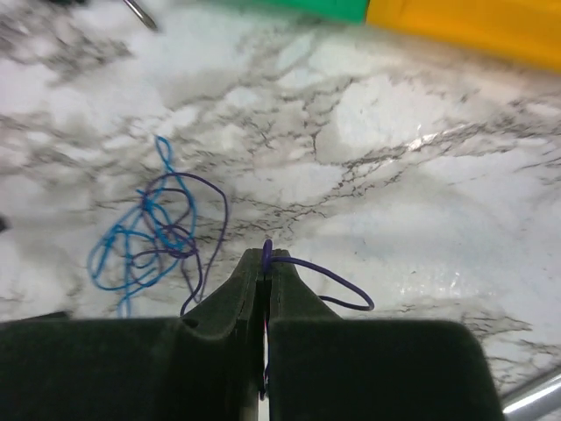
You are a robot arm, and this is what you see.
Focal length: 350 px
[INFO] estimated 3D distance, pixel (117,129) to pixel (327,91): 14.8 cm
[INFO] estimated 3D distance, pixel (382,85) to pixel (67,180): 23.1 cm
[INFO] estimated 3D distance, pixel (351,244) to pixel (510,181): 9.9 cm
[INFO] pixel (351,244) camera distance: 21.9 cm
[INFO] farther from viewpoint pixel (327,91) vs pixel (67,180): pixel (67,180)
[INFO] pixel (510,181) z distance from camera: 19.7 cm
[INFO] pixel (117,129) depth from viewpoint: 24.1 cm
